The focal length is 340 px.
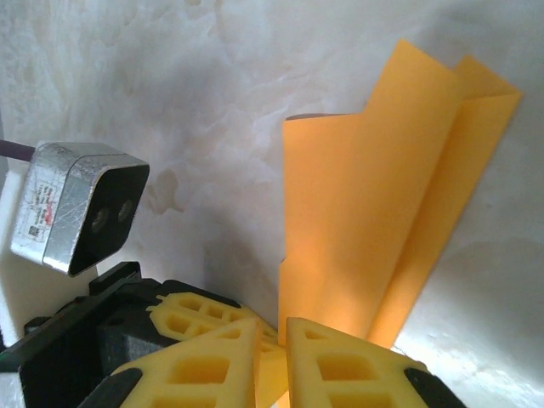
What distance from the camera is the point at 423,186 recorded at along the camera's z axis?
9.8cm

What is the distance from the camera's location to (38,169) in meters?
0.113

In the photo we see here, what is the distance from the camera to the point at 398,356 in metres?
0.068

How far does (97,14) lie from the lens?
0.251m

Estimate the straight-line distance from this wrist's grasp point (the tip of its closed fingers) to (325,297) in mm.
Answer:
40

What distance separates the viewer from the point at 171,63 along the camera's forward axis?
0.621 feet

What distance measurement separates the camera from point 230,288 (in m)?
0.175

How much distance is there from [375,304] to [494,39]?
0.278 ft

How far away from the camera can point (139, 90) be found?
218 mm

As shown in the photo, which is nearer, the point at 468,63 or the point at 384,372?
the point at 384,372

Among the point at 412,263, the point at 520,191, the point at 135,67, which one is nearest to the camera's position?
the point at 520,191

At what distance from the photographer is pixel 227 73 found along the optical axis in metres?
0.158

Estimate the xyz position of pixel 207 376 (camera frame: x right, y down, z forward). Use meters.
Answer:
(-0.014, 0.037, 0.072)

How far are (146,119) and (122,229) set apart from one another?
9.7cm

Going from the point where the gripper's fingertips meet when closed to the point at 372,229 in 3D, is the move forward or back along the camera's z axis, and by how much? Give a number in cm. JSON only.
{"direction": "forward", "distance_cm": 1.8}

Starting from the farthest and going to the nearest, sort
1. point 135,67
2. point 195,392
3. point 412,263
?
point 135,67 → point 412,263 → point 195,392

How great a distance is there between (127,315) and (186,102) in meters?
0.113

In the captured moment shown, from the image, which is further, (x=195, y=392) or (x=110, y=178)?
(x=110, y=178)

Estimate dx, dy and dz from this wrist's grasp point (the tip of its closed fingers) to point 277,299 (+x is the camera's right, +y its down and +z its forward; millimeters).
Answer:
(2, 6, 59)

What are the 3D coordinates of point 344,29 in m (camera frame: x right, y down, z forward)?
(0.025, -0.061, 0.114)

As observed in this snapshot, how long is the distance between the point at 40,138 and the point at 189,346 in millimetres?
434

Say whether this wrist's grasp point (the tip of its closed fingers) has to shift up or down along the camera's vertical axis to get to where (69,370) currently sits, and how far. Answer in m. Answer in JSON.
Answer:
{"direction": "down", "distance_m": 0.020}

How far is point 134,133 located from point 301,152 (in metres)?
0.146

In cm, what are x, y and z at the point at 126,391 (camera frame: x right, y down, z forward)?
(-2.5, 3.2, 5.7)

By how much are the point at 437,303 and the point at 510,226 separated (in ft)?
0.103

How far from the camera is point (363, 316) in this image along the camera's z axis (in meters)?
0.117

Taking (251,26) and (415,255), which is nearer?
(415,255)
